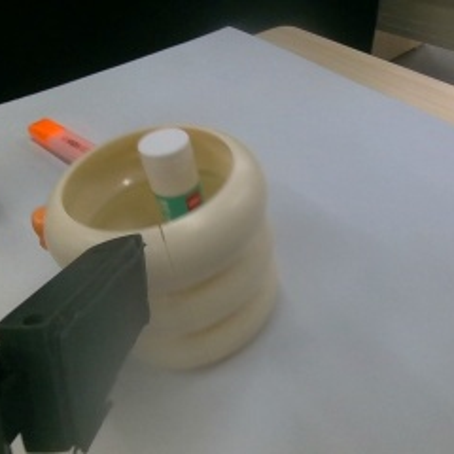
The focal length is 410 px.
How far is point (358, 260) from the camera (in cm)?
26.5
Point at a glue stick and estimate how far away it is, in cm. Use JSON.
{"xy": [169, 171], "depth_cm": 18.5}
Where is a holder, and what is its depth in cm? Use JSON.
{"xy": [184, 256], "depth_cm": 16.0}
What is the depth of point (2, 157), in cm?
38.6
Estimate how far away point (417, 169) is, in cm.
32.6
